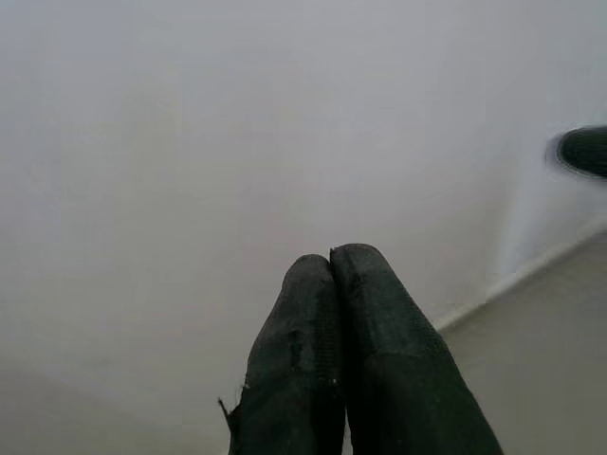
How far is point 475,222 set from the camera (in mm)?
842

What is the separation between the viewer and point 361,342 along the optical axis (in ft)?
0.212

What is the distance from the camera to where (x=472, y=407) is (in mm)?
59

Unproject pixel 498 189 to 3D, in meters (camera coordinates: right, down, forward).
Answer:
(0.411, -0.081, 0.827)

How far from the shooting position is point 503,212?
87.3cm

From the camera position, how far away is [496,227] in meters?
0.885

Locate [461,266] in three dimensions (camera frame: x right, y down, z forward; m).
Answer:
(0.356, 0.093, 0.889)

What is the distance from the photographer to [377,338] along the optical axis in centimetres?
6.4

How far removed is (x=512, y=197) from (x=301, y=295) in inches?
36.10

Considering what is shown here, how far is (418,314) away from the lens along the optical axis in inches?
2.79

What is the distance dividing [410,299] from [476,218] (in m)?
0.837

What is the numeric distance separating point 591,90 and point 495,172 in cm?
28.8

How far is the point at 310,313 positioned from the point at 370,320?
0.011 metres

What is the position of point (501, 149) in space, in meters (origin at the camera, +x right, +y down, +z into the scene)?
(0.395, -0.157, 0.782)

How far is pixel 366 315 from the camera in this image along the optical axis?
0.069 meters

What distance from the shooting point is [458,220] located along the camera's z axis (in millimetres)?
814
